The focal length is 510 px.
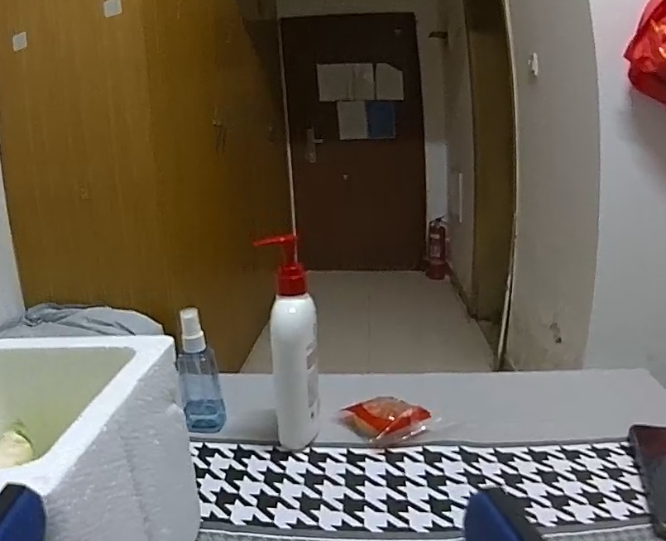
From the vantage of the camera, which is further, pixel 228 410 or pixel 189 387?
pixel 228 410

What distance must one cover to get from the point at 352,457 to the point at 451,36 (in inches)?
130.35

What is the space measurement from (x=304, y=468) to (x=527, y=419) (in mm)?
250

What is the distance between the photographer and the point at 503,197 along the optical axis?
9.035ft

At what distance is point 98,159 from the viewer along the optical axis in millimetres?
1443

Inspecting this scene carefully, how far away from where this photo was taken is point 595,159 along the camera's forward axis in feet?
4.18

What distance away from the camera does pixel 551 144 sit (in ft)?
5.29

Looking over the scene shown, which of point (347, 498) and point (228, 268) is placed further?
point (228, 268)

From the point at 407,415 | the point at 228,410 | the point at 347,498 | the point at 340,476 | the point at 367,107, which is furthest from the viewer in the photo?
the point at 367,107

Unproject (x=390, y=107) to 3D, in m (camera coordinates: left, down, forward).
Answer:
(-0.472, -1.261, 3.788)

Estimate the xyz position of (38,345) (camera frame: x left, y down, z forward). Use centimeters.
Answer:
(20.8, 4.9, 31.5)

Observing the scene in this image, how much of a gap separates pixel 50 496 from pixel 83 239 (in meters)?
1.54

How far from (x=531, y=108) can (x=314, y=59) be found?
93.12 inches

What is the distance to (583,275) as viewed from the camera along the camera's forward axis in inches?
55.03

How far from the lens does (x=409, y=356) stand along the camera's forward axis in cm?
250.6

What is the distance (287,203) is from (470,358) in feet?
6.58

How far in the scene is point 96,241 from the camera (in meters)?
1.51

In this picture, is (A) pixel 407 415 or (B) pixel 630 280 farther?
(B) pixel 630 280

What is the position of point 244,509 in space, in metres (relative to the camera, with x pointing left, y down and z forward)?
(0.069, 0.195, 0.379)

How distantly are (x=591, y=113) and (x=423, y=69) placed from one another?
267.1 centimetres

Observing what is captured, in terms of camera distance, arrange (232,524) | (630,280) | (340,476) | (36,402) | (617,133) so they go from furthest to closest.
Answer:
1. (630,280)
2. (617,133)
3. (340,476)
4. (232,524)
5. (36,402)

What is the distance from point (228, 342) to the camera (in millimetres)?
2194

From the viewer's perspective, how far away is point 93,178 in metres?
1.46
